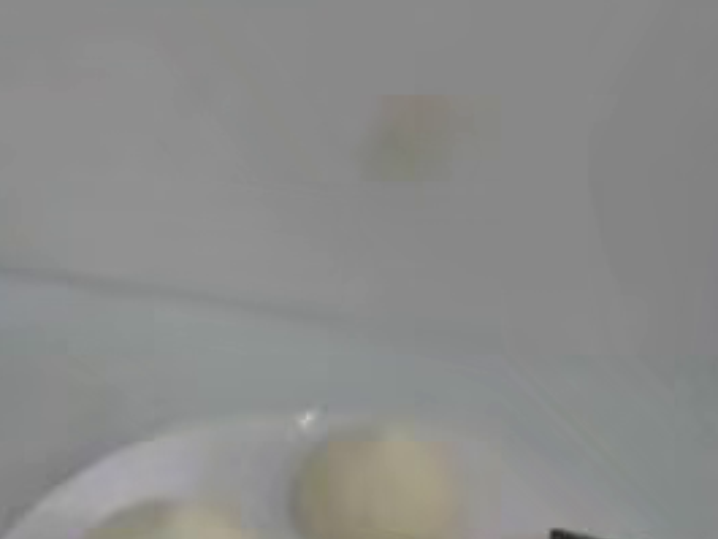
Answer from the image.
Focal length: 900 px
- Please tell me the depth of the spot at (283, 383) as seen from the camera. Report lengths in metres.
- The spot at (283, 383) sits about 0.586 metres away.
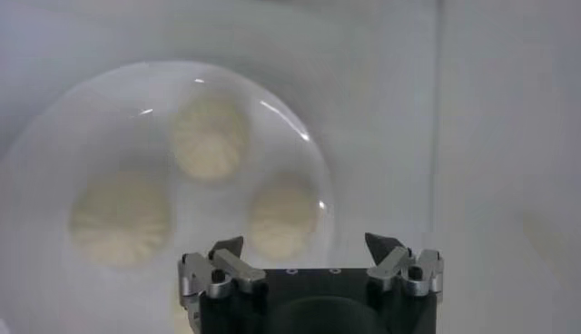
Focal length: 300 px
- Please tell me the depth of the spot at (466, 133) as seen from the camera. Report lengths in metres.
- The spot at (466, 133) sits about 0.413 metres away.
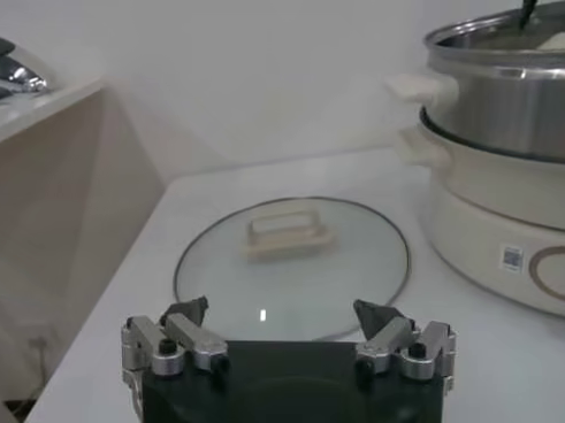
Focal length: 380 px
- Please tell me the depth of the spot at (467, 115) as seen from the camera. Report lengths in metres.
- The spot at (467, 115) sits about 0.308 metres away.
